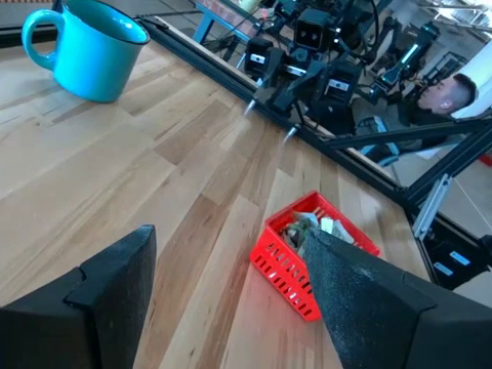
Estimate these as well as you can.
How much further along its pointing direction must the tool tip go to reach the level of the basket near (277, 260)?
approx. 19.9 cm
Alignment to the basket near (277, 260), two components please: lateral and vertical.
right 6.3 cm; down 13.2 cm
